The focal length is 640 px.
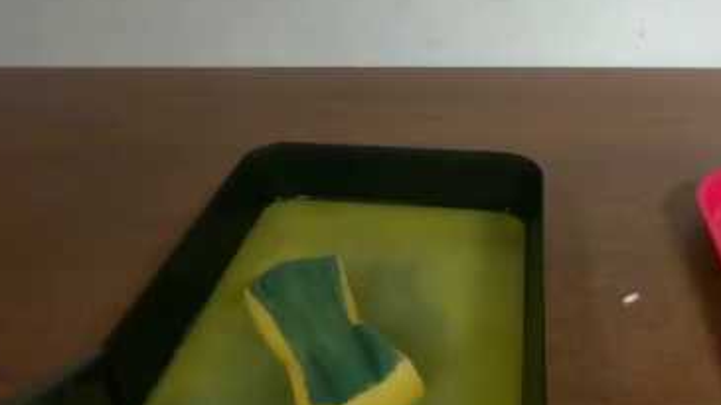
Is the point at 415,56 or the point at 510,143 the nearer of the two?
the point at 510,143

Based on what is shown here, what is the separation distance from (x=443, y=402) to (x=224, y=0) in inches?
17.74

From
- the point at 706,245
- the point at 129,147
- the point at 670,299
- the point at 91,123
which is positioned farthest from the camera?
the point at 91,123

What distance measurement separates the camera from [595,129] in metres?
0.49

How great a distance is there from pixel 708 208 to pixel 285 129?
0.32 metres

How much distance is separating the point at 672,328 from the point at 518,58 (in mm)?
343

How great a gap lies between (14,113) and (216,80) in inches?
6.74

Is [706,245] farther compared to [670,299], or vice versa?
[706,245]

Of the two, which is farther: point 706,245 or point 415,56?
point 415,56

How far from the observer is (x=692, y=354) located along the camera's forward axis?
30.2 cm

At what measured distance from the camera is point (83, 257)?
0.42 meters

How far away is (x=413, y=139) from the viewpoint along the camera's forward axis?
502 mm

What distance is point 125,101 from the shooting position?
59.9 centimetres

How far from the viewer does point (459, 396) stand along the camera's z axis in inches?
11.62

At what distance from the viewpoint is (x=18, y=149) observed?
54.0 cm

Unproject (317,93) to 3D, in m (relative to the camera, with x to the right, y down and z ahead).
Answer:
(-0.037, -0.098, 0.581)

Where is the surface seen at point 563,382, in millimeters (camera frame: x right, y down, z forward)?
(96, 84, 298)

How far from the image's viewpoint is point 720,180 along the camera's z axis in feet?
1.29

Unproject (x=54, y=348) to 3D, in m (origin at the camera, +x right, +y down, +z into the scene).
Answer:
(-0.153, 0.073, 0.353)

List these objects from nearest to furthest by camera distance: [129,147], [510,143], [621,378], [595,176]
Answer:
[621,378]
[595,176]
[510,143]
[129,147]

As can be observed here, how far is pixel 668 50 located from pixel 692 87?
5.1 cm

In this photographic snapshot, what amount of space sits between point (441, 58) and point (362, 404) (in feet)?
1.33

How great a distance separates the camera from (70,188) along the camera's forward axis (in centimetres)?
48.5
